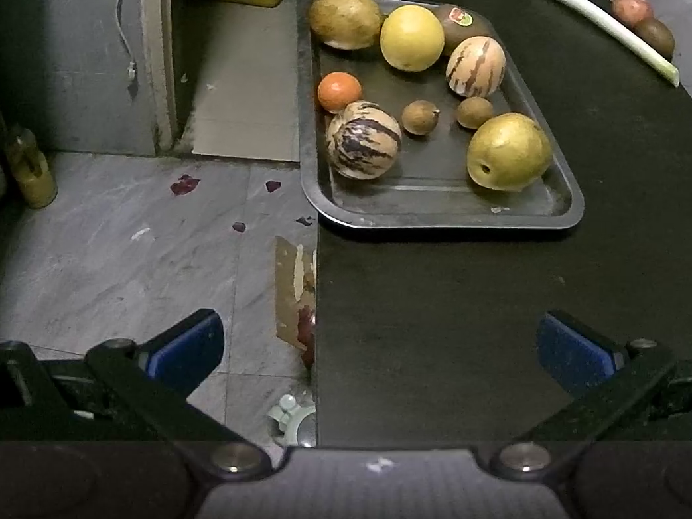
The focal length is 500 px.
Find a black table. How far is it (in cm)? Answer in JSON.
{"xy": [641, 199], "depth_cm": 39.4}
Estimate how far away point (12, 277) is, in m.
0.93
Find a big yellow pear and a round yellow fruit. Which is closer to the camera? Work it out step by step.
Big yellow pear: pixel (507, 152), depth ≈ 32.0 cm
Round yellow fruit: pixel (412, 37), depth ≈ 40.0 cm
Depths: 32.0 < 40.0
Closer: big yellow pear
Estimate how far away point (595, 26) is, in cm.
61.9
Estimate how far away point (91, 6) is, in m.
0.89
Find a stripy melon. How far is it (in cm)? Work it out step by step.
Pixel: (363, 139)
Opposite edges: (349, 178), (377, 105)
Apparent size = √((377 − 349)² + (178 − 105)²) = 78 px
Physical size ≈ 4.9 cm
Distance from the camera = focal length × physical size ÷ apparent size = 500 × 4.9 ÷ 78 = 31.4 cm
